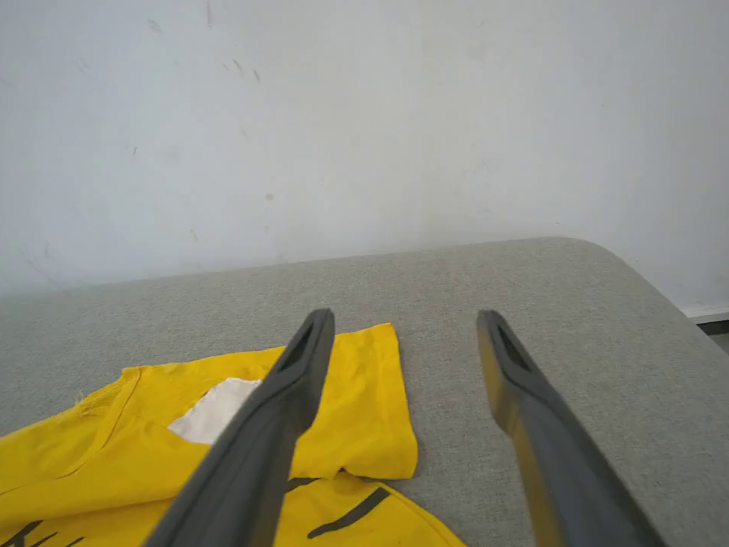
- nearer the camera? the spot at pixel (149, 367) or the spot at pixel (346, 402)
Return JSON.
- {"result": "spot at pixel (346, 402)"}
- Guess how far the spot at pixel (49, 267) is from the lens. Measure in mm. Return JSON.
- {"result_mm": 618}
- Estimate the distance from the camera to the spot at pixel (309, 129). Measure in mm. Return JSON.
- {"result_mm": 487}
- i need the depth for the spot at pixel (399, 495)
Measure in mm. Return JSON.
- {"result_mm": 215}
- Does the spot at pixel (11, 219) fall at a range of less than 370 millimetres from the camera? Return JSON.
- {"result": false}
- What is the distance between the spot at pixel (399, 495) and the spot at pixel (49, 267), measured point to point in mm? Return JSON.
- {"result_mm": 660}
